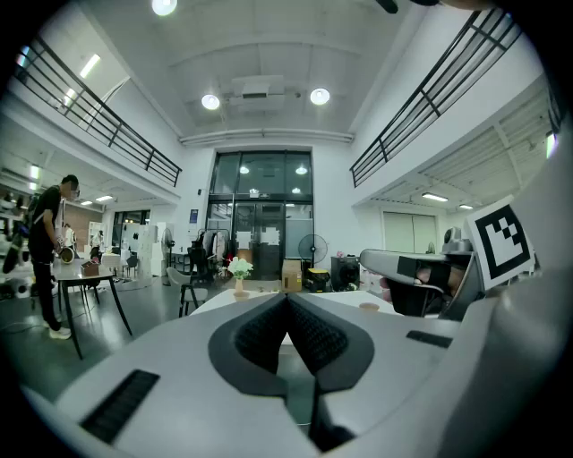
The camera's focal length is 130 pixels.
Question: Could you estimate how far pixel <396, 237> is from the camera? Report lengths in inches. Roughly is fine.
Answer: Maybe 174 in.

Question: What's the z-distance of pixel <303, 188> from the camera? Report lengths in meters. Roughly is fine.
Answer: Around 4.84 m.

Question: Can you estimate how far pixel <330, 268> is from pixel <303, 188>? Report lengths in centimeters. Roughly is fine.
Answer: Roughly 296 cm.

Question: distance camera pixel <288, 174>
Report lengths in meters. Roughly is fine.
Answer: 4.91 m.

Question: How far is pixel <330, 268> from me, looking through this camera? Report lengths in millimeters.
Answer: About 4122 mm from the camera.

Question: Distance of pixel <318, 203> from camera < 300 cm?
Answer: No

